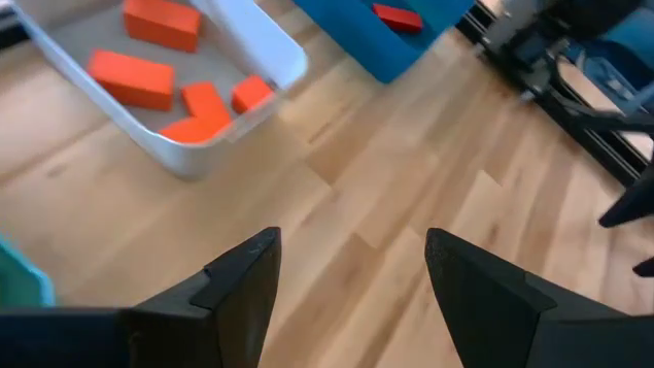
range offset the surface at column 359, row 171 behind the surface at column 16, row 289	144 mm
dist the surface at column 412, row 70 to the surface at column 57, row 20	381 mm
d(the surface at column 16, row 289, the surface at column 306, row 104)	276 mm
distance camera to the surface at column 57, row 20	282 mm
the surface at column 370, row 24 or the surface at column 412, row 70 farther away	the surface at column 412, row 70
